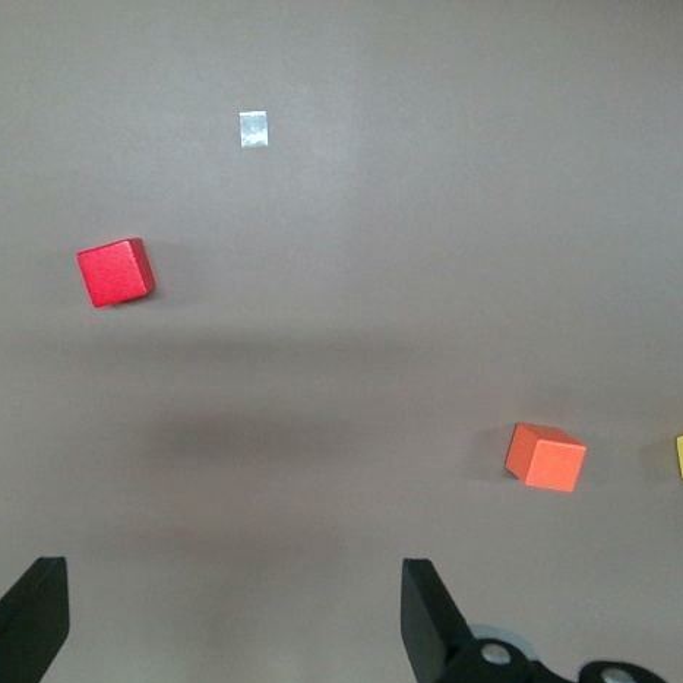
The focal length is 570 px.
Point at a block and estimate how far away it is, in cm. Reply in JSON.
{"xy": [546, 457], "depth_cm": 54.1}
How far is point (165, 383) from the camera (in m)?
0.562
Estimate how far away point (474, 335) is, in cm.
56.3
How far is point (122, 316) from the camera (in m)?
0.545
